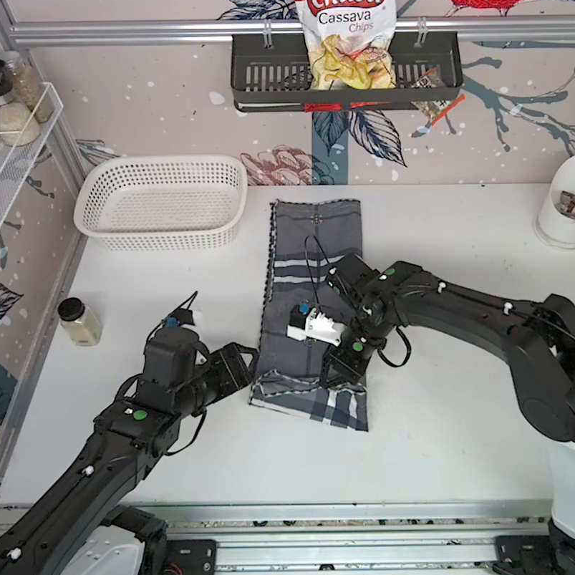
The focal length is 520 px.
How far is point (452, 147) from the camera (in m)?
1.203
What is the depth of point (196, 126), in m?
1.150
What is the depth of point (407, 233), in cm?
116.5
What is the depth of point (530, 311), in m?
0.557
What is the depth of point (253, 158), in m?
1.223
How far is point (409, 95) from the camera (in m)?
0.923
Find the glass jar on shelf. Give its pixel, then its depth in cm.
(29, 89), 86.9 cm
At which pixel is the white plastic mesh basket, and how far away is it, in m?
(165, 203), 1.221 m
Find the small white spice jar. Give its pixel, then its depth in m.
(81, 324), 0.931 m
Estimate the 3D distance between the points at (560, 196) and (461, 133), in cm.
25.3
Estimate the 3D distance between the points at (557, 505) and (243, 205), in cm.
75.2
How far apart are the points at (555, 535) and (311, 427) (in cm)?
38.1
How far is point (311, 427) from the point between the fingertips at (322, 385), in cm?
7.5
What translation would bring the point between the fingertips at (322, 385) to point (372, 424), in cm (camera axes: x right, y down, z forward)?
8.6, 6.9, 1.2
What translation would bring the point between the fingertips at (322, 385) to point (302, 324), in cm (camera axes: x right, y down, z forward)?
-3.3, -11.1, -5.2
